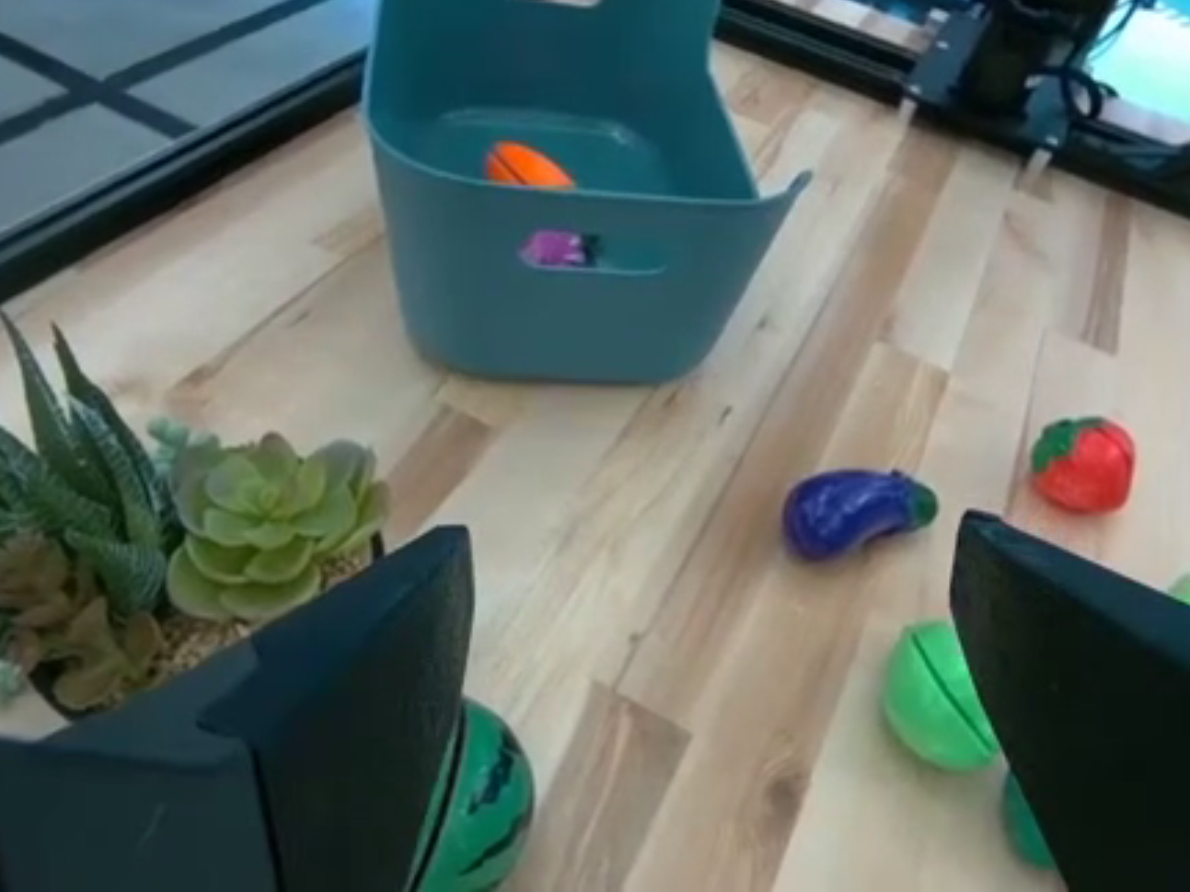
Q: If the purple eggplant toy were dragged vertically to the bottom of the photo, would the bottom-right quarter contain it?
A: yes
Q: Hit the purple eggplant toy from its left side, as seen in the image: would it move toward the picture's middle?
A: no
